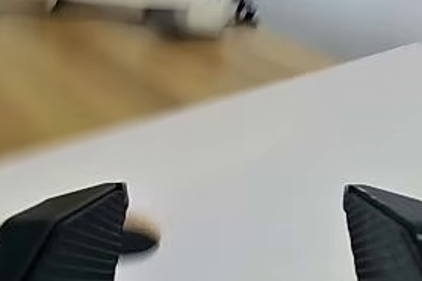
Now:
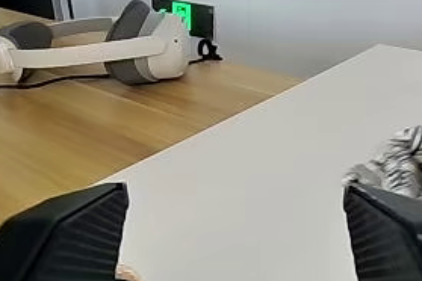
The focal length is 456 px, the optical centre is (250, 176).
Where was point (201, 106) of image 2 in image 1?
[232, 70]
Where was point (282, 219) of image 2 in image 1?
[301, 201]
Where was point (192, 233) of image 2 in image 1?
[212, 197]
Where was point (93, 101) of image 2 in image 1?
[124, 43]
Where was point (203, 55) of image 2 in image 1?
[240, 19]
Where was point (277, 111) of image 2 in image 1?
[308, 90]
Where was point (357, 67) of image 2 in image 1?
[392, 61]
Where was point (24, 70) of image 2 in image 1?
[60, 1]
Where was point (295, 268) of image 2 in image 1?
[309, 251]
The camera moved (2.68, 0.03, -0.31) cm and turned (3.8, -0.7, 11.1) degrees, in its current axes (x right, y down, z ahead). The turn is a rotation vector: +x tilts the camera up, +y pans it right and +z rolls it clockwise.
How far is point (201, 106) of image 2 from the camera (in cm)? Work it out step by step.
Match in image 1: (232, 70)
Lens distortion: small
Without the rotation = (232, 70) rotated by (-3.8, 0.7, -11.1) degrees = (221, 106)
Disparity in x = 221 - 201 = 20 px
Pixels from centre = 221 - 250 = -29 px
Depth = (focal length * move right - pixels from centre * move ahead) / disparity = (456 * 2.68 - (-29) * (-0.31)) / 20 = (1222.08 - 8.99) / 20 = 1213.09 / 20 = 60.7 cm
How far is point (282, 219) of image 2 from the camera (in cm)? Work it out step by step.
Match in image 1: (301, 201)
Lens distortion: small
Without the rotation = (301, 201) rotated by (-3.8, 0.7, -11.1) degrees = (314, 220)
Disparity in x = 314 - 282 = 32 px
Pixels from centre = 314 - 250 = 64 px
Depth = (focal length * move right - pixels from centre * move ahead) / disparity = (456 * 2.68 - 64 * (-0.31)) / 32 = (1222.08 - (-19.84)) / 32 = 1241.92 / 32 = 38.8 cm
